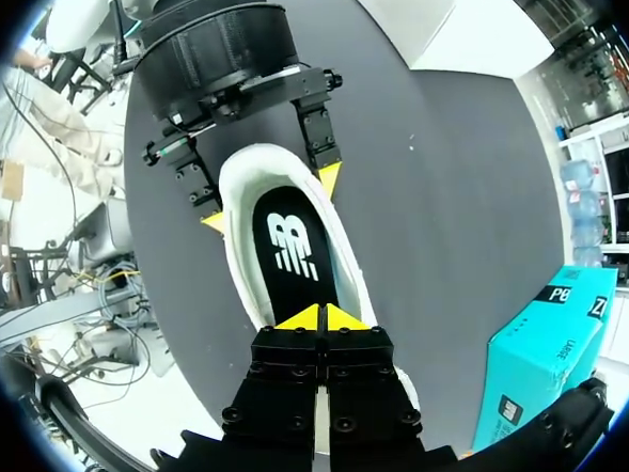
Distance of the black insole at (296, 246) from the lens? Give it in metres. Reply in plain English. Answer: The depth of the black insole at (296, 246) is 0.177 meters.
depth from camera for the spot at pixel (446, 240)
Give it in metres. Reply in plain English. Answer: The spot at pixel (446, 240) has a depth from the camera of 0.229 meters.
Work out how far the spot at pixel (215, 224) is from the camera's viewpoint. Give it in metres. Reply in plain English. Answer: The spot at pixel (215, 224) lies at roughly 0.169 meters from the camera.
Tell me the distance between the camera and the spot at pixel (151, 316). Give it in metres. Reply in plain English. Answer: The z-distance from the camera to the spot at pixel (151, 316) is 0.775 meters.
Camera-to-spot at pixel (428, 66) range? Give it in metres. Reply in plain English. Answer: The spot at pixel (428, 66) is at a depth of 0.219 meters.
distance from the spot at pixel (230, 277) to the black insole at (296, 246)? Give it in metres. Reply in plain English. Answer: Measured in 3D, the distance from the spot at pixel (230, 277) to the black insole at (296, 246) is 0.088 meters.
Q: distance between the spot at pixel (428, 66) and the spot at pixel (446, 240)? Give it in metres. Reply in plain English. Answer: The distance from the spot at pixel (428, 66) to the spot at pixel (446, 240) is 0.242 meters.
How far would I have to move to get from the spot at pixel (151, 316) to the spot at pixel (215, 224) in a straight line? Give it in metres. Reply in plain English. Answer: The estimated distance from the spot at pixel (215, 224) to the spot at pixel (151, 316) is 0.968 meters.
